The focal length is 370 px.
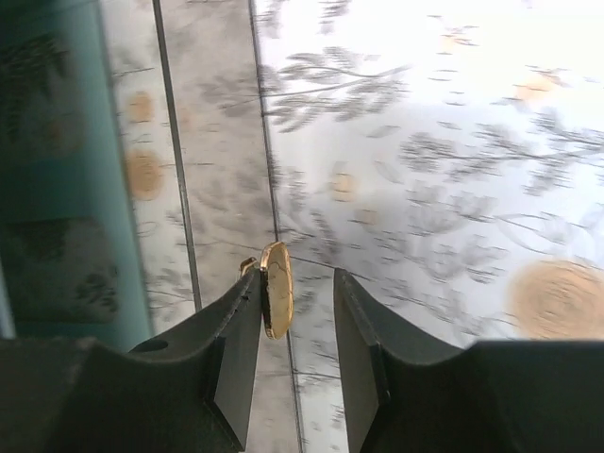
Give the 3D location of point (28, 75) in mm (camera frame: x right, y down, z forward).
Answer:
(-169, -96, 227)

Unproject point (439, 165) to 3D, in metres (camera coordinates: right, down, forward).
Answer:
(0.061, -0.029, 0.164)

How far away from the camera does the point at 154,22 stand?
0.20 meters

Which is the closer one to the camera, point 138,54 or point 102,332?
point 138,54

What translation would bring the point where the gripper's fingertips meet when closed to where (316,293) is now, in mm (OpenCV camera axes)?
(9, 14, 44)

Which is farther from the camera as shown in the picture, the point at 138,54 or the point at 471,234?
the point at 138,54

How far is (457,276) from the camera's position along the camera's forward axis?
16.9 centimetres

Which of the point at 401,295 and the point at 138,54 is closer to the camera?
the point at 401,295

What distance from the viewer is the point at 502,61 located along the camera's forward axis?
150 millimetres

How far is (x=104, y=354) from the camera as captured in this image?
0.119ft

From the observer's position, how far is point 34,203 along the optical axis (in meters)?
0.24

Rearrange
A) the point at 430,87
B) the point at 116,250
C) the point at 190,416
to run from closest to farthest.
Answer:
the point at 190,416
the point at 430,87
the point at 116,250

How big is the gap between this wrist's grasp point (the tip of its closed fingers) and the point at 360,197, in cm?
5.4

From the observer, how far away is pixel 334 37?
0.557ft

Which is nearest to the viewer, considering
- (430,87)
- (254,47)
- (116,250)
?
(430,87)

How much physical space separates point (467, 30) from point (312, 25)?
0.07m

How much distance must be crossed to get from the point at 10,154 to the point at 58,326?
121 mm

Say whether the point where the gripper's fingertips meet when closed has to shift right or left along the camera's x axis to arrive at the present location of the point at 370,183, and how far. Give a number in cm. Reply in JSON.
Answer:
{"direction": "right", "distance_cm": 3.3}

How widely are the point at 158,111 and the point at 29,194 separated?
0.12 metres

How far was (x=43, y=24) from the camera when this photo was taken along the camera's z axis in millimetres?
217

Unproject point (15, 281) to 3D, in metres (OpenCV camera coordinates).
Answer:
(-0.205, 0.037, 0.262)

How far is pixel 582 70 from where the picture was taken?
141 millimetres

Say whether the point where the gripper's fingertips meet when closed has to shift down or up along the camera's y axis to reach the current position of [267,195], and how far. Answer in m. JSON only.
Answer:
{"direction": "up", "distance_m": 0.037}

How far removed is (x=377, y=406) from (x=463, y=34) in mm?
154

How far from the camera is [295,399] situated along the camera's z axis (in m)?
0.21

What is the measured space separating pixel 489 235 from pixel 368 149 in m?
0.07

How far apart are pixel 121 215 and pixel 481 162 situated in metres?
0.20
